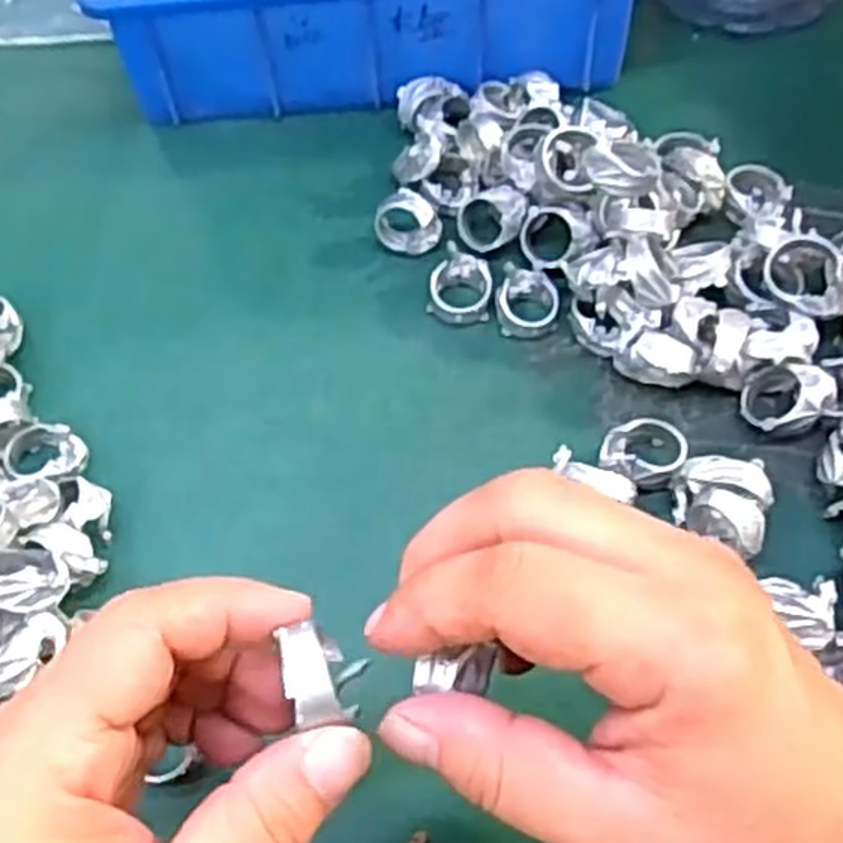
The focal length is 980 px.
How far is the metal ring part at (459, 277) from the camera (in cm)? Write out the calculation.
Edge pixels: (450, 241), (450, 324)
Physical size ≈ 3.3 cm
Size in the image = 324 - 241 = 83 px
Depth = focal length · physical size / size in the image = 980 · 3.3 / 83 = 39.0 cm
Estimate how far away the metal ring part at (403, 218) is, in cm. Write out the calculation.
Edge pixels: (373, 223), (442, 223)
Physical size ≈ 2.8 cm
Size in the image = 442 - 373 = 69 px
Depth = focal length · physical size / size in the image = 980 · 2.8 / 69 = 39.8 cm
